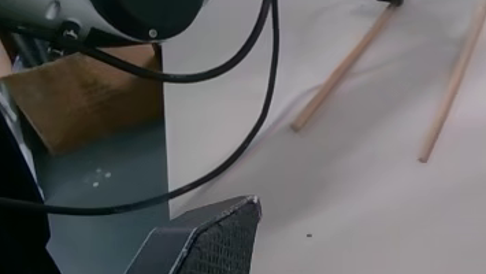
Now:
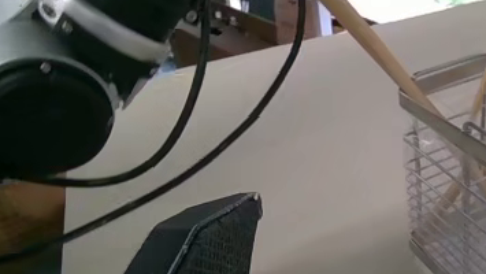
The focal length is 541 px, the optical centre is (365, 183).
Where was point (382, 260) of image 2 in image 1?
[479, 120]
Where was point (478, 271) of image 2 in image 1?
out of view
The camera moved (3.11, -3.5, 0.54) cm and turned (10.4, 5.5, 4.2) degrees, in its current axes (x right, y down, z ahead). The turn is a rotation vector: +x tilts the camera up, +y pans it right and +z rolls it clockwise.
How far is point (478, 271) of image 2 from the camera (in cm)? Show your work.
Same point in image 1: out of view, so can't triangulate
Depth by eye ~ 35.3 cm
